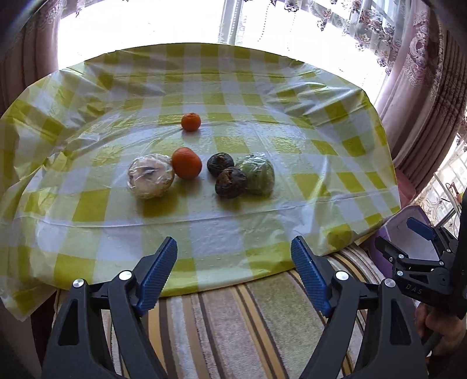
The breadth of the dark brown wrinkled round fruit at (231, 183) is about 3.7 centimeters.
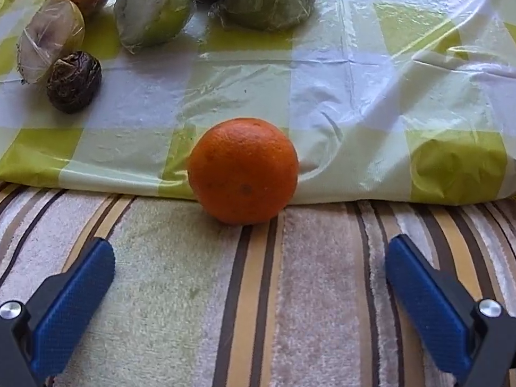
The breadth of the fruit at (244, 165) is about 4.0 centimeters.
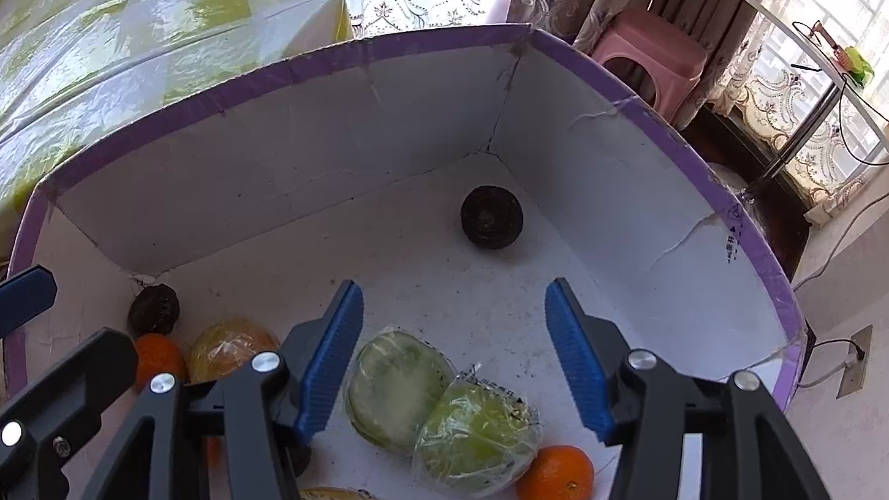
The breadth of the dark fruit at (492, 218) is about 3.9 centimeters.
